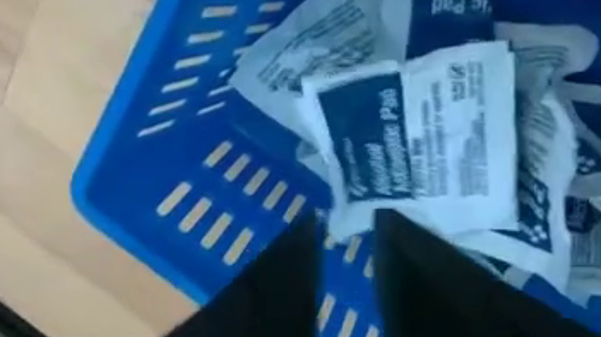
(1) The spot at pixel [17, 69] vs the white wipe packet @ [413, 147]: how much deeper into the scene is the first?
a: 11.5 centimetres b: 6.5 centimetres
Solution: b
(2) Could you check which is nearer to the camera, the spot at pixel [452, 98] or the spot at pixel [271, 147]?
a: the spot at pixel [452, 98] b: the spot at pixel [271, 147]
Solution: a
(3) Can you measure the spot at pixel [452, 98] to the white wipe packet @ [413, 147]?
Solution: 1.4 centimetres.
(4) What distance separates the spot at pixel [74, 295] from the camera?
a: 38.0 centimetres b: 13.8 centimetres c: 22.9 centimetres
Solution: c
